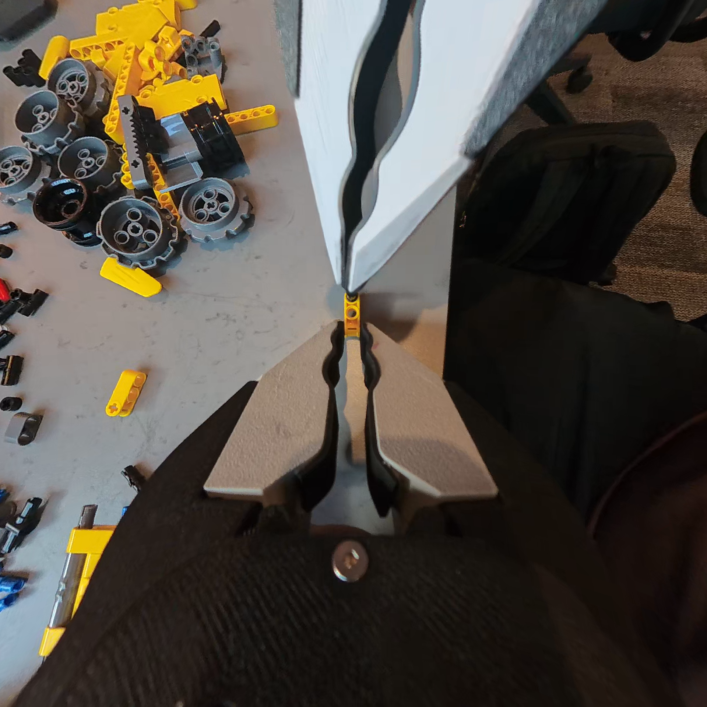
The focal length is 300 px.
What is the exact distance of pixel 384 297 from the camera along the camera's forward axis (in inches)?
6.24

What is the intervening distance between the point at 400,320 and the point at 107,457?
16.2 centimetres

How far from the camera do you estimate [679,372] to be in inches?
8.69

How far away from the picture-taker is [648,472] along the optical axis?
20.6 cm

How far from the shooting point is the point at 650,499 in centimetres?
19.4

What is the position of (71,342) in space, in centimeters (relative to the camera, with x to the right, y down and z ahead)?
(-15.5, -0.6, 16.2)

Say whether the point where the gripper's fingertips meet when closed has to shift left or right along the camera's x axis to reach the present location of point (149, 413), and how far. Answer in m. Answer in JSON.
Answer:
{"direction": "left", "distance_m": 0.104}

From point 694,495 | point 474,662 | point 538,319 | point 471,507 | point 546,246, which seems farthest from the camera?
point 546,246

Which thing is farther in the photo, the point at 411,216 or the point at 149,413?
the point at 149,413

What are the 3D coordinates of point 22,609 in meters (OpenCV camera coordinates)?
(-0.149, 0.115, 0.133)

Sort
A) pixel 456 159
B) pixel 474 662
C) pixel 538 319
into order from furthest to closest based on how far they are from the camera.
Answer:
1. pixel 538 319
2. pixel 456 159
3. pixel 474 662

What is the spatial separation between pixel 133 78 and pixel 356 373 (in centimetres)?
23.4

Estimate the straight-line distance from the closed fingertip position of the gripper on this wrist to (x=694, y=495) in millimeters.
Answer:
225

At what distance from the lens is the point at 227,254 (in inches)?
6.69

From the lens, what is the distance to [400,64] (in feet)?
0.597

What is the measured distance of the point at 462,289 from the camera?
0.266m

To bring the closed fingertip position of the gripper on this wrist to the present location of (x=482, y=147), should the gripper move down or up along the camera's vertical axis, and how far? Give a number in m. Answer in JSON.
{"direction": "up", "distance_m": 0.040}

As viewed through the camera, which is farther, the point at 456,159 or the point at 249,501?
the point at 456,159

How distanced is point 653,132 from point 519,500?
2.231ft

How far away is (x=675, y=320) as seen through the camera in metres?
0.237

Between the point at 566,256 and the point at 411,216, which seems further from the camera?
the point at 566,256

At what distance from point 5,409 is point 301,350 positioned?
0.546 ft

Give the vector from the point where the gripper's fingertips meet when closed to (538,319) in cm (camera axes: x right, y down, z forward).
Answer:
(15.1, -1.3, 8.8)

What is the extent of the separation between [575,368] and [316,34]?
9.88 inches

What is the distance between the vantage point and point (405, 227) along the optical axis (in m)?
0.103

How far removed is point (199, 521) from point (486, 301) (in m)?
0.257

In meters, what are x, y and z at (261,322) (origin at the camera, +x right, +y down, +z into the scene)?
(-0.050, -0.017, 0.159)
